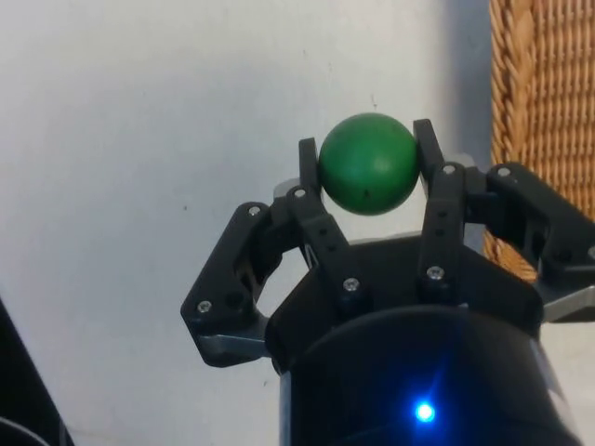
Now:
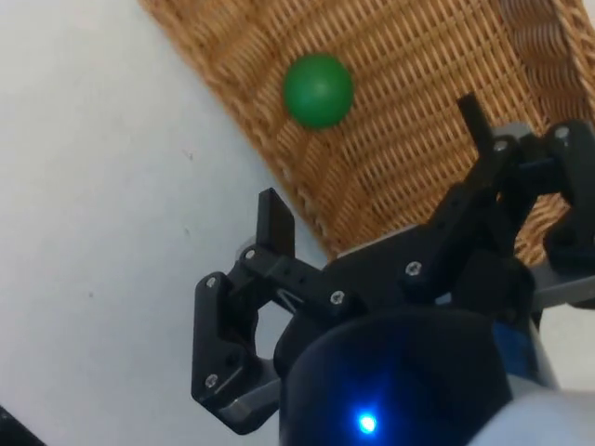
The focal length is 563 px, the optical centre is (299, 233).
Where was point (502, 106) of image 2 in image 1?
out of view
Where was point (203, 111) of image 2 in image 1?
[417, 65]
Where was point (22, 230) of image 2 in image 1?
[153, 117]
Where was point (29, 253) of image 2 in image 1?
[145, 142]
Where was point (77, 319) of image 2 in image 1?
[154, 226]
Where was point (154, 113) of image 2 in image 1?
[370, 49]
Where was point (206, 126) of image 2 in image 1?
[410, 81]
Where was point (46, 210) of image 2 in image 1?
[194, 105]
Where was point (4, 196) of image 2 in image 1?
[156, 74]
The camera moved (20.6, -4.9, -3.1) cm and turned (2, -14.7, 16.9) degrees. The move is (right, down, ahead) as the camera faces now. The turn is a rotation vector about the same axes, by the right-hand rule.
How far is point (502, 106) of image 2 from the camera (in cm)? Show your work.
Match in image 1: out of view, so can't triangulate
Depth: about 37.0 cm
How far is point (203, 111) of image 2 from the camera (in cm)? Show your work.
Match in image 1: (417, 65)
Lens distortion: small
Corrected for the turn = (417, 65) rotated by (-2, 14.7, -16.9) degrees = (518, 23)
Disparity in x = 518 - 203 = 315 px
Pixels from centre = 518 - 299 = 219 px
Depth = (focal length * move right - pixels from centre * move ahead) / disparity = (563 * 20.6 - 219 * (-3.1)) / 315 = (11597.8 - (-678.9)) / 315 = 12276.7 / 315 = 39.0 cm
